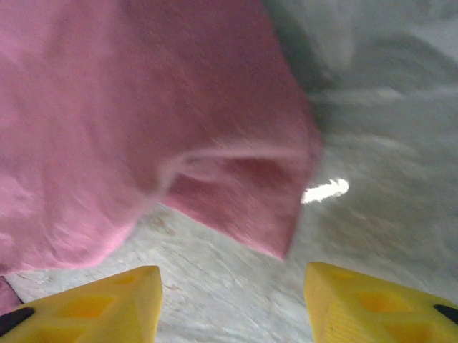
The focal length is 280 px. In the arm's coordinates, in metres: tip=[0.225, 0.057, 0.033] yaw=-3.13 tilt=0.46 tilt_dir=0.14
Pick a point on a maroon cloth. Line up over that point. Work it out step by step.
Maroon cloth: pixel (139, 103)
Spot straight below the gripper: (254, 241)
Offset right in the picture ≈ -0.043 m
Offset up in the picture ≈ 0.051 m
Picture right, in the arm's axes = (cos(yaw), sin(yaw)) = (cos(-3.13), sin(-3.13)) = (-1.000, -0.012)
Picture up, in the arm's axes = (-sin(yaw), cos(yaw)) = (0.012, -1.000)
Move = offset right × picture right + offset up × picture up = -0.043 × (-1.000, -0.012) + 0.051 × (0.012, -1.000) = (0.044, -0.050) m
Target = tip + move = (0.225, 0.057) + (0.044, -0.050) = (0.269, 0.007) m
Length of the move = √(0.044² + (-0.050)²) = 0.067 m
Lined up before moving (within 0.02 m)? 0.067 ≥ 0.02, so no
